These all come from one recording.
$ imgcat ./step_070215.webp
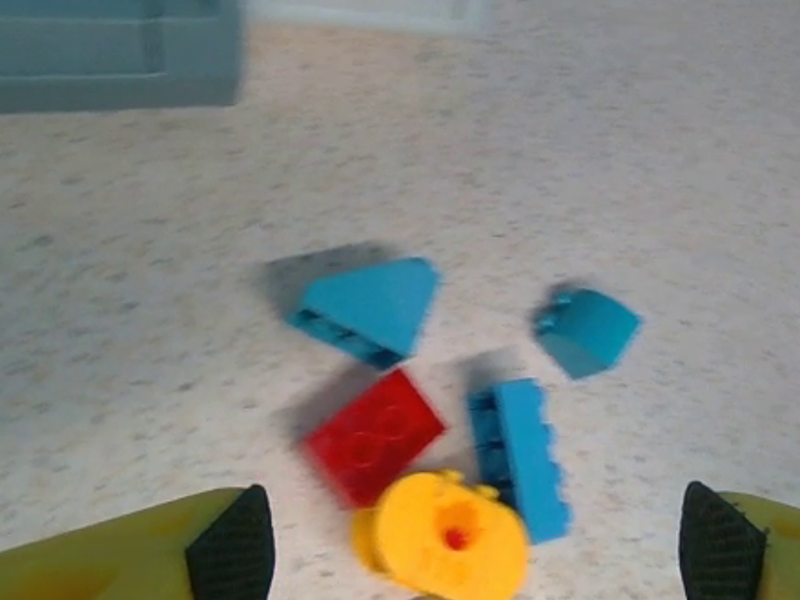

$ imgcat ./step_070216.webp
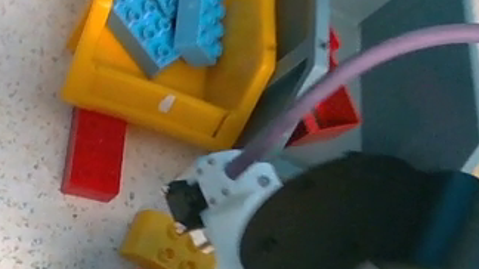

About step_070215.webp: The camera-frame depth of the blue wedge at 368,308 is 27.2 cm.
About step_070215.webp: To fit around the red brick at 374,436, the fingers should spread 3.3 cm.
